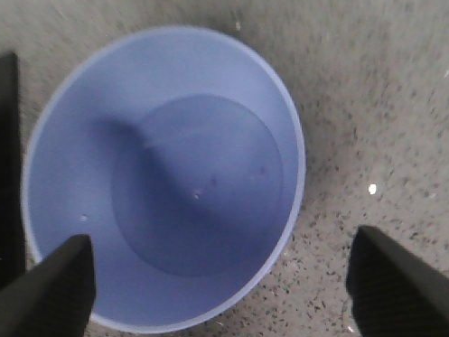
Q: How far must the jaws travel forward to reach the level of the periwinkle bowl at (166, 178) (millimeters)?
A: About 163 millimeters, forward only.
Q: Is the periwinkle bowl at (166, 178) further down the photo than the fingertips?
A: No.
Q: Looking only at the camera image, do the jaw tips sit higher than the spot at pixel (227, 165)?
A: No.
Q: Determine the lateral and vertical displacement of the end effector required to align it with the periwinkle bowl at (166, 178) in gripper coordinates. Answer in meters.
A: You'd move 0.036 meters left and 0.052 meters down.
